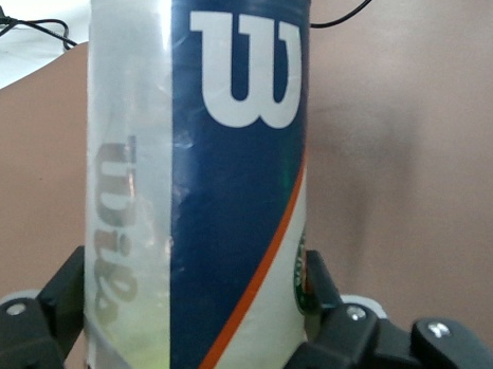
I want to know how far the can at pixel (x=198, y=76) is from the camera.
10.6 cm.
From the end effector's own viewpoint, up or down to point at the can?
Up.
